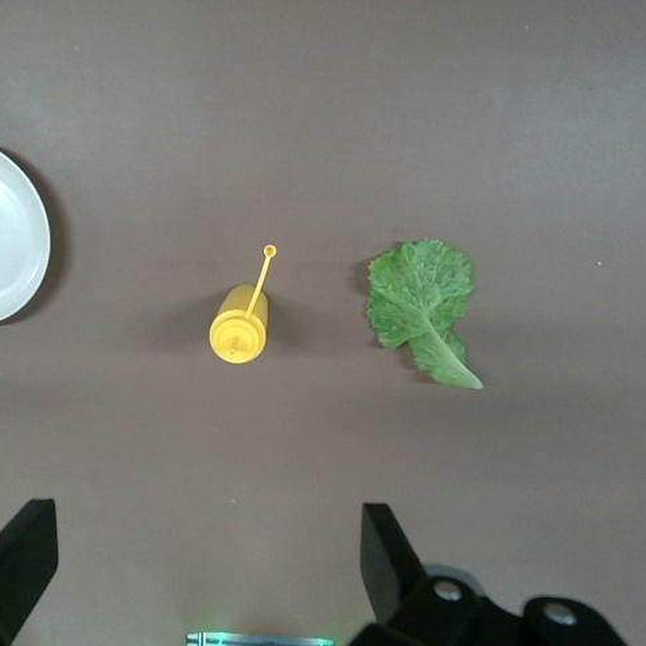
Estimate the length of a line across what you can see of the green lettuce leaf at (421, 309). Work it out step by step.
Actual span ≈ 13.8 cm
Edges: (416, 241), (426, 370)
Span in the image = √((426 - 416)² + (370 - 241)²) = 129 px
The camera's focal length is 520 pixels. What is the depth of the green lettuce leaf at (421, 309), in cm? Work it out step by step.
Depth = focal length × actual span / span in the image = 520 × 13.8 / 129 = 55.6 cm
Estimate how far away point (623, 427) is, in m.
0.59
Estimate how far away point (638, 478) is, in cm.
60.4
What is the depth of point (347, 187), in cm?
54.0
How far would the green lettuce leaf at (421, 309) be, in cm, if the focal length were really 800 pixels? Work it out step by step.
Depth = focal length × actual span / span in the image = 800 × 13.8 / 129 = 85.6 cm
